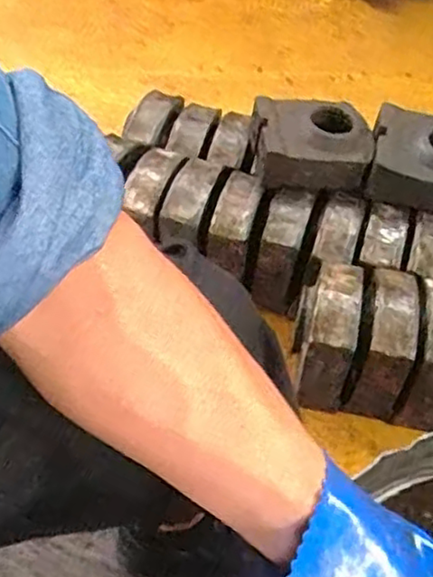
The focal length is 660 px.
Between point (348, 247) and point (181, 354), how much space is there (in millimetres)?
745

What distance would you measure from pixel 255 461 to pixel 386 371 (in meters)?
0.63

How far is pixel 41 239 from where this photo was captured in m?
0.28

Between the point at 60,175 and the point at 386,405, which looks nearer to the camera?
the point at 60,175

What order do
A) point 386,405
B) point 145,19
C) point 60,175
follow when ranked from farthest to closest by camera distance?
point 145,19 > point 386,405 > point 60,175

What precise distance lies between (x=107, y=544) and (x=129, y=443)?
0.56 m

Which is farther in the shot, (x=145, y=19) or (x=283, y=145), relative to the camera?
(x=145, y=19)

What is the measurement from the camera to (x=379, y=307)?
929 mm

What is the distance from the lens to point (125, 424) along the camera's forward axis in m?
0.32

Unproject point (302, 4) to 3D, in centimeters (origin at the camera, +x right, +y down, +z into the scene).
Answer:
(26.8, -87.7, 201.1)

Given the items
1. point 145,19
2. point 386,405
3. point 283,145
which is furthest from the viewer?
point 145,19

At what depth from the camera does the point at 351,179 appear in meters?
1.06

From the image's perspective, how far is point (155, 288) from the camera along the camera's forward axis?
32.4 centimetres

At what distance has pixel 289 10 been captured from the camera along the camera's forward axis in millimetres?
1977

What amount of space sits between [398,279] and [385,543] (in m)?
0.69

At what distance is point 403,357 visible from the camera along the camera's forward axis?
884 mm

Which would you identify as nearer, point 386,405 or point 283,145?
point 386,405

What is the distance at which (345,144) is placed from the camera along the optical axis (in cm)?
105.2

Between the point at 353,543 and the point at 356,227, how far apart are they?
77.9 cm

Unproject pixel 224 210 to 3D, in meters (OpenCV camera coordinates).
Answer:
(0.015, -0.126, 1.055)

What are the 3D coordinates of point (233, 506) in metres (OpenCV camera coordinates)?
(0.009, 0.107, 0.324)

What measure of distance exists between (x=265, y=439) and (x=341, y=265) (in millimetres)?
696

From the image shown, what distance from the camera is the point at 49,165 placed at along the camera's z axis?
284 millimetres
